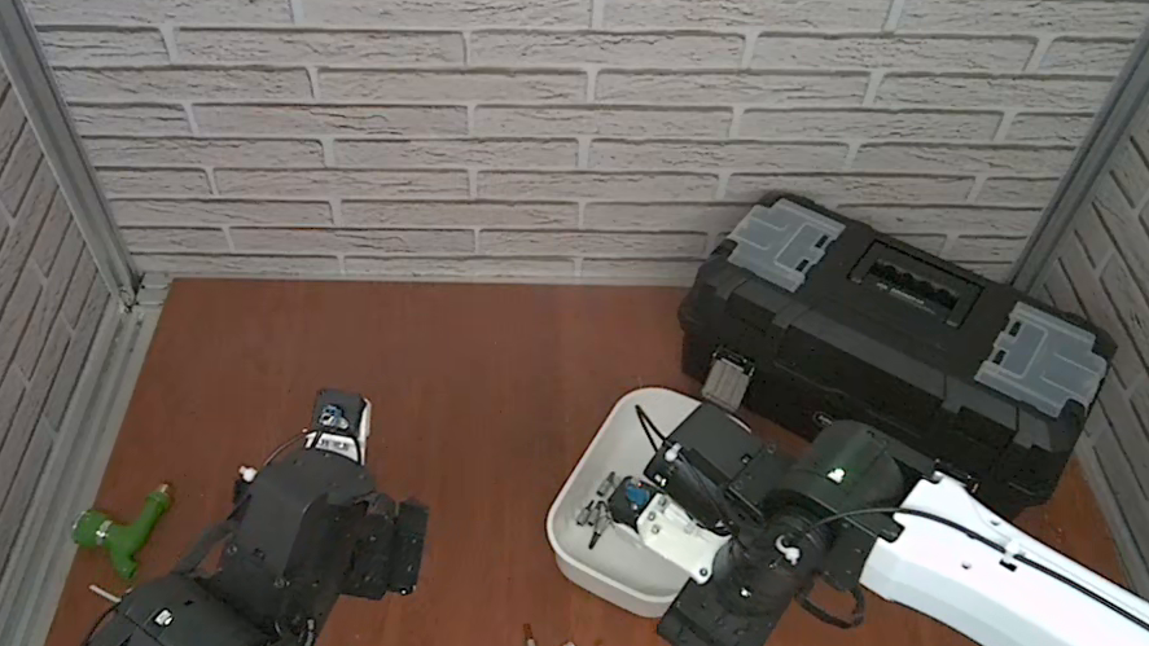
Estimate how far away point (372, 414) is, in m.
0.678
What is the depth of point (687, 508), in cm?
60.6
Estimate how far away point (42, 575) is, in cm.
98.5
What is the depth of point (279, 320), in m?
1.190
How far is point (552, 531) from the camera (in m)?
0.924
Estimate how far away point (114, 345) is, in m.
1.220
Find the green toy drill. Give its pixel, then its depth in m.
(123, 539), 0.971 m
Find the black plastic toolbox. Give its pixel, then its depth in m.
(1005, 386), 0.901 m
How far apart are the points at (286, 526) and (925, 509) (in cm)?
34.7
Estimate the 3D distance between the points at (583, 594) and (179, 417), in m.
0.518
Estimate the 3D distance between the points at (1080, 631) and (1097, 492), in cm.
75.5
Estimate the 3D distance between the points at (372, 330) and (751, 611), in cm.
68.0
